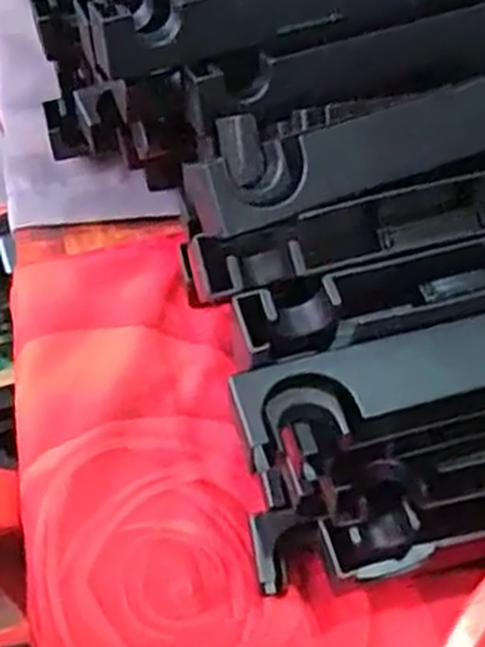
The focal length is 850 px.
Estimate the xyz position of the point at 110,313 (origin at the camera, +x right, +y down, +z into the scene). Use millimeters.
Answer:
(-71, -6, 456)

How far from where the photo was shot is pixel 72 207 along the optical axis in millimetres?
492

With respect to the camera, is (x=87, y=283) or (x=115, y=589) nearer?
(x=115, y=589)

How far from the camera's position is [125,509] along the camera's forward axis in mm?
410

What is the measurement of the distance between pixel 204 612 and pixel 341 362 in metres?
0.14

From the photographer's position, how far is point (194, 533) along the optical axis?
1.335 feet

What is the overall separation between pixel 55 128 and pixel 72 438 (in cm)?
18.0

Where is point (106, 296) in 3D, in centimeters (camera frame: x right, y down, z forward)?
(-7.5, -1.5, 46.0)

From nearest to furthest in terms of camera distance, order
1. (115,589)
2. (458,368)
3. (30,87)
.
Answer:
(458,368)
(115,589)
(30,87)

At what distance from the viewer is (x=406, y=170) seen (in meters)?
0.34

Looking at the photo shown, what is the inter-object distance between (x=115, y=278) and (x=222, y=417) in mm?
97

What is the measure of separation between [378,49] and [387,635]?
0.840 feet

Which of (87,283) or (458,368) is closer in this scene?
(458,368)

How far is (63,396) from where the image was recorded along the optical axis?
430 mm

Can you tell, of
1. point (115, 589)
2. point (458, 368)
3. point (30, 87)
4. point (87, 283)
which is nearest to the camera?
point (458, 368)

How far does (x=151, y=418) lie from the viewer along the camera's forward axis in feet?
1.41

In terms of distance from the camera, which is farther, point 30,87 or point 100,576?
point 30,87

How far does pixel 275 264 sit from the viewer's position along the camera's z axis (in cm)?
33.5

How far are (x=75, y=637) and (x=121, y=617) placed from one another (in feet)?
0.07

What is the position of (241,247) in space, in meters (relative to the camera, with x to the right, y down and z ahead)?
(-0.001, -0.030, 0.327)

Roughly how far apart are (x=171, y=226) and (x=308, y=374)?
0.20 meters

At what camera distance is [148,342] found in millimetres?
448

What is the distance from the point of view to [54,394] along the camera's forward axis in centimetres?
43.0
